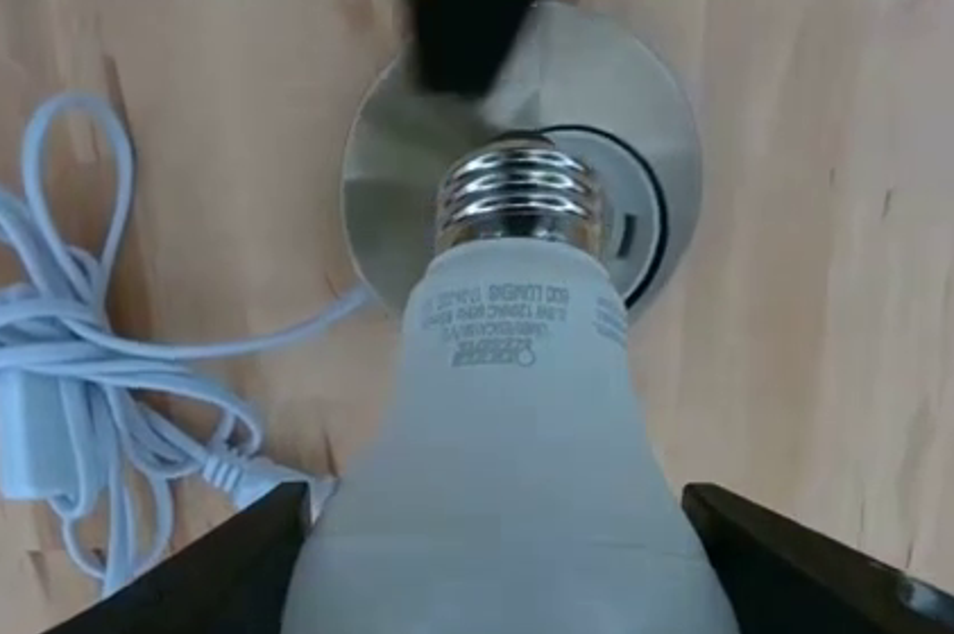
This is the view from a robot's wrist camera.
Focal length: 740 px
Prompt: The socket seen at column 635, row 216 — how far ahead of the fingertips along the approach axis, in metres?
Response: Looks like 0.114 metres.

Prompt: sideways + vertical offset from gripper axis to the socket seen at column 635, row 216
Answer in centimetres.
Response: It's 4.5 centimetres right and 2.7 centimetres up.

